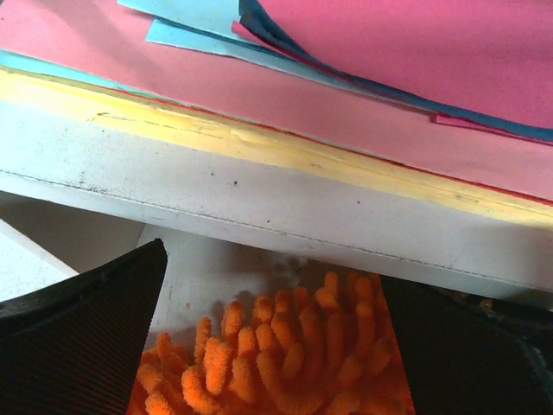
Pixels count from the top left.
Work out whether the spot at (x=231, y=273) or the spot at (x=487, y=324) is the more distant one. The spot at (x=231, y=273).
how far apart the spot at (x=505, y=220) and the spot at (x=487, y=324)
In cm, please. A rough figure will do. About 2 cm.
What's the camera's distance to the spot at (x=18, y=101)? In cm, please. A rough figure will do. About 8 cm.
